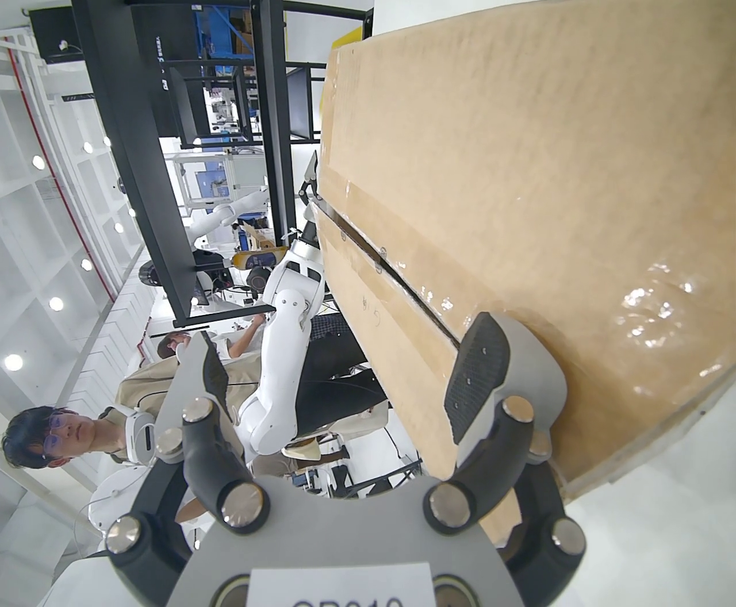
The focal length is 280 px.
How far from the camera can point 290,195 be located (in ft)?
2.148

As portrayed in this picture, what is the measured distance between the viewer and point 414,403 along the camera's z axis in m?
0.188

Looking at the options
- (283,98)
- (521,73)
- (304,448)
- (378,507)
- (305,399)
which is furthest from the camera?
(304,448)

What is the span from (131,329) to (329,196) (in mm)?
5728

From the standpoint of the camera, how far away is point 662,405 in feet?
0.205

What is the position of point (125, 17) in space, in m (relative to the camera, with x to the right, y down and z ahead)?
(-0.554, -0.643, 0.558)

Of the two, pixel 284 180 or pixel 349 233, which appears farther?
pixel 284 180

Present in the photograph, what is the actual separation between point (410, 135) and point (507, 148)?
0.061 meters

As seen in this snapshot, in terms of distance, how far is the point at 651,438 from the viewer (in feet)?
0.217

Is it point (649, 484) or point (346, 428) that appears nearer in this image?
point (649, 484)

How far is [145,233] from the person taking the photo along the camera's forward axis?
1.967ft

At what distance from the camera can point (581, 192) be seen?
0.238ft

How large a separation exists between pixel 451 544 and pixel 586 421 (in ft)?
0.194

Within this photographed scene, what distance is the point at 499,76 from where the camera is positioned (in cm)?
8.9

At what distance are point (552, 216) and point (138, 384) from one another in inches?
43.88

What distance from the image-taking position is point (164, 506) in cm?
6.5

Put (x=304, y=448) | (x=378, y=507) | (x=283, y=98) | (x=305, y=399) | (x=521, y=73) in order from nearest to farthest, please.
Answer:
(x=378, y=507) → (x=521, y=73) → (x=283, y=98) → (x=305, y=399) → (x=304, y=448)

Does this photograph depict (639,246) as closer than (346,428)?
Yes

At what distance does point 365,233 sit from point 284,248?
0.774m

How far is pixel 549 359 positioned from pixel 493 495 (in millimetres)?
42

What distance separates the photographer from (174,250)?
0.733 meters

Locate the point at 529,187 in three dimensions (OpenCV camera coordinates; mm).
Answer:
(52, -34, 86)

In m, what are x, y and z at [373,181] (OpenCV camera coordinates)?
(0.005, -0.073, 0.178)
